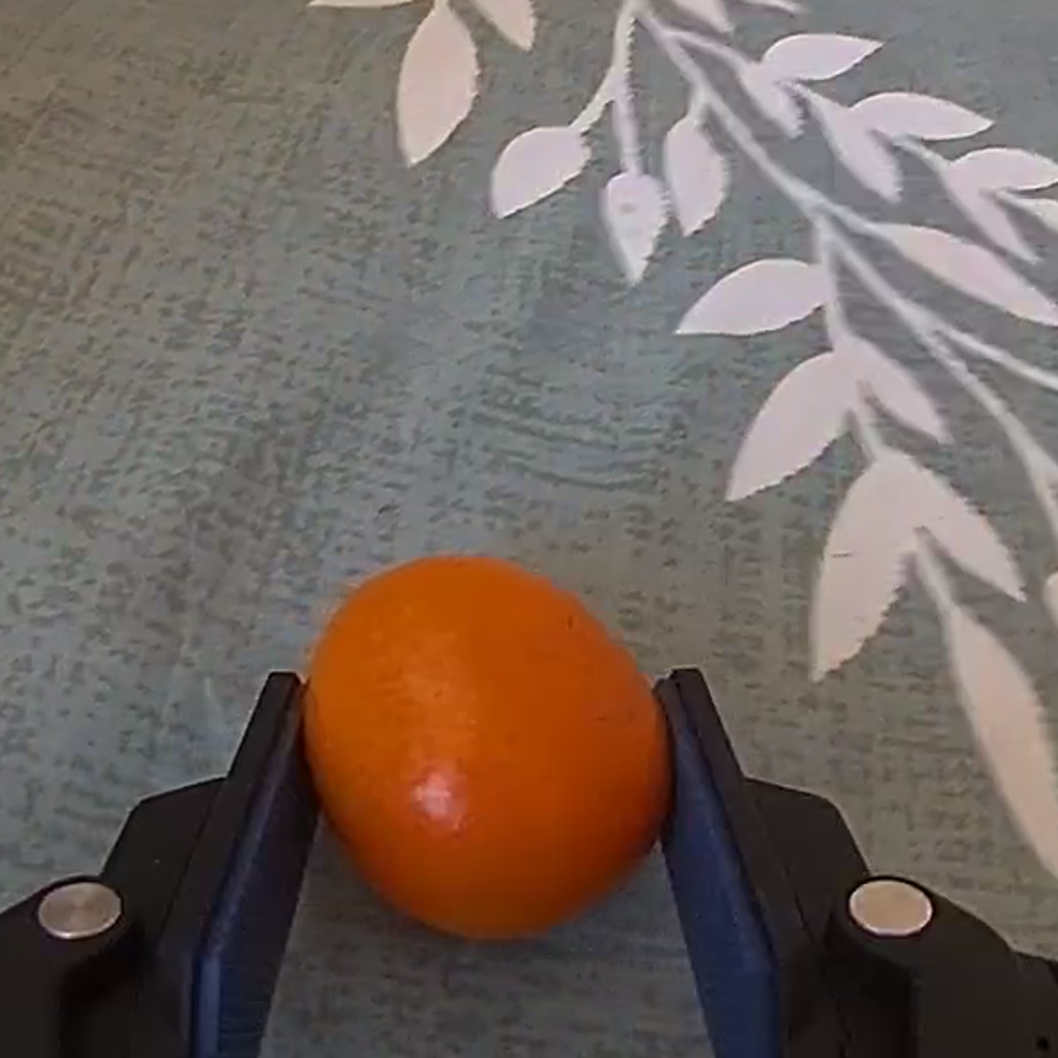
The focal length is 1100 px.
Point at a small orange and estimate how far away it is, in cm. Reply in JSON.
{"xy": [490, 760], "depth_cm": 9.4}
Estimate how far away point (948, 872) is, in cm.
12.8
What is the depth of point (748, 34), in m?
0.254
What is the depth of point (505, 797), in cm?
9.3
